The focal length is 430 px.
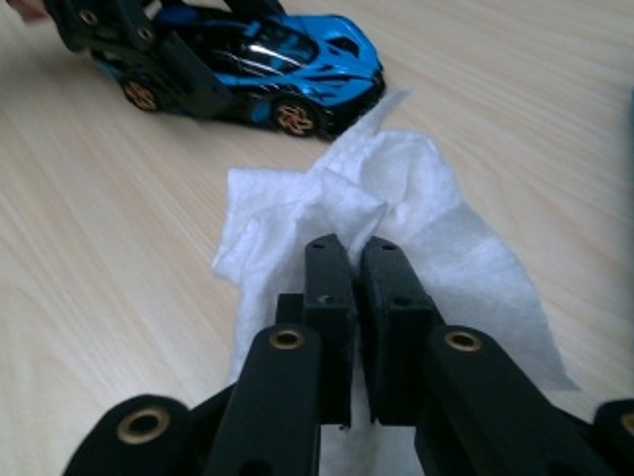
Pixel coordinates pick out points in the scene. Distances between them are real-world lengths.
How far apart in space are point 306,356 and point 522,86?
0.207m

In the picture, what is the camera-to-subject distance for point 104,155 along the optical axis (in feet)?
0.716

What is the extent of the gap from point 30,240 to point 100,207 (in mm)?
33

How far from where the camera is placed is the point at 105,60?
0.707ft

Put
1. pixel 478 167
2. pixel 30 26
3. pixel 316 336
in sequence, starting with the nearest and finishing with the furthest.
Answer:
pixel 316 336
pixel 478 167
pixel 30 26

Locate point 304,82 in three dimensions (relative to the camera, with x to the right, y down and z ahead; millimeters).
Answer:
(-6, -72, 200)

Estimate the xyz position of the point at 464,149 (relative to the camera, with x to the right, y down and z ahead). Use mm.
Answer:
(66, -40, 195)

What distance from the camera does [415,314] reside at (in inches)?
2.84

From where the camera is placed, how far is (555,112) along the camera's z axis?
203mm

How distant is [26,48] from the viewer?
0.294 meters

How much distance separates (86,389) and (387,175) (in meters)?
0.125

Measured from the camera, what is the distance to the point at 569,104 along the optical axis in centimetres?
20.5

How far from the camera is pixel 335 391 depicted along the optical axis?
3.00 inches

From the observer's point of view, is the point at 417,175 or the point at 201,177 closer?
the point at 417,175

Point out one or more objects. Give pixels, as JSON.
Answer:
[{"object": "crumpled white wipe", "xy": [383, 217]}]

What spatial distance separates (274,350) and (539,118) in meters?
0.189

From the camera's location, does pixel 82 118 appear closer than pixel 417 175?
No

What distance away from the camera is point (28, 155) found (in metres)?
0.225
